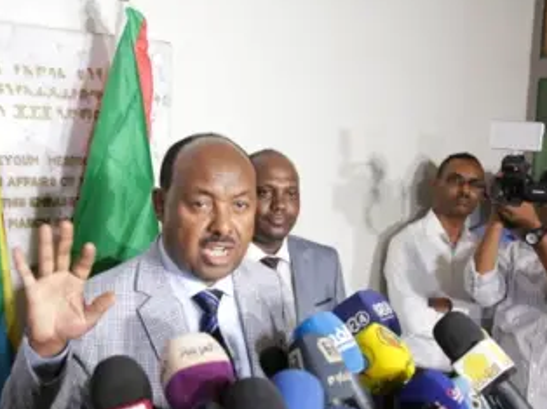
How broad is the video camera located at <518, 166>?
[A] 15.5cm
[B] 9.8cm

[A] 15.5cm

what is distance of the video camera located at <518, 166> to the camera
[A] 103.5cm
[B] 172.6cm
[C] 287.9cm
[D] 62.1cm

[C] 287.9cm

